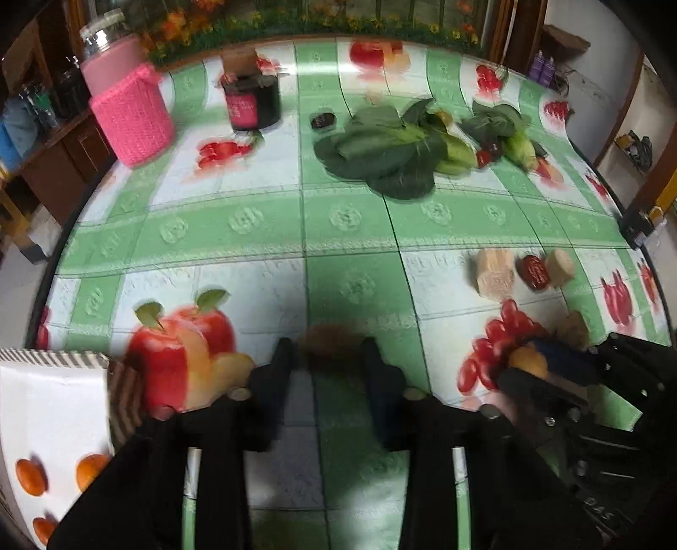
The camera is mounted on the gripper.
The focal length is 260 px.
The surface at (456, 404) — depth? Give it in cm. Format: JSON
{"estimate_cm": 11.1}

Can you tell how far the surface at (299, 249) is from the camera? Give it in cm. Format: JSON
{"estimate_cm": 15.8}

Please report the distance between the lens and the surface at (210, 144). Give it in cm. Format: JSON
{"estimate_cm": 22.8}

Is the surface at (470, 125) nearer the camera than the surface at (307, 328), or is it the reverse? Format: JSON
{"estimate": "surface at (307, 328)"}

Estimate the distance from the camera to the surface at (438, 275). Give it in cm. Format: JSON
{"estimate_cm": 14.9}

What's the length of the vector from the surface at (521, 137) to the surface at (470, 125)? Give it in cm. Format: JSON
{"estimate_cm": 6.4}

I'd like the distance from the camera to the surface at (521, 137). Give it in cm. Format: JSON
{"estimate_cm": 19.9}

